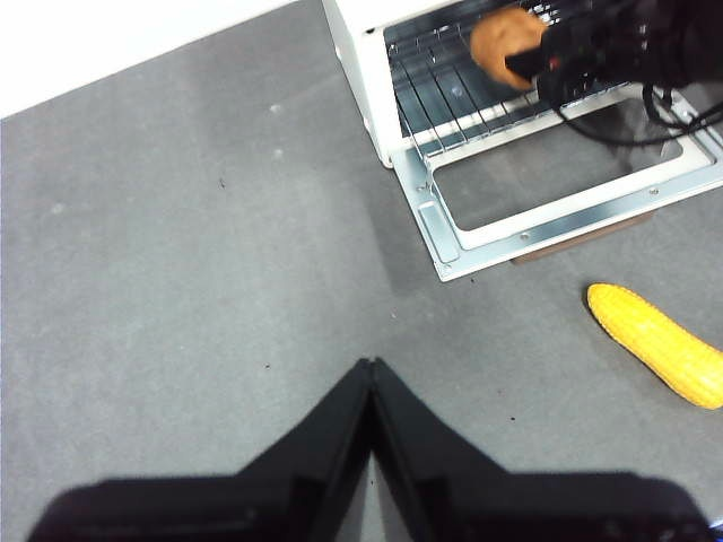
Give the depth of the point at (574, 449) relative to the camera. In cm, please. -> 42.1 centimetres.
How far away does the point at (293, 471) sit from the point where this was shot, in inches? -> 3.1 inches.
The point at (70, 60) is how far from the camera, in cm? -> 71.6 centimetres.
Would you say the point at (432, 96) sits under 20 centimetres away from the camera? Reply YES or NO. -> NO.
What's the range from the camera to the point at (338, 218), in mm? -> 565 millimetres.
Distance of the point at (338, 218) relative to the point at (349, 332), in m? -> 0.135 metres.
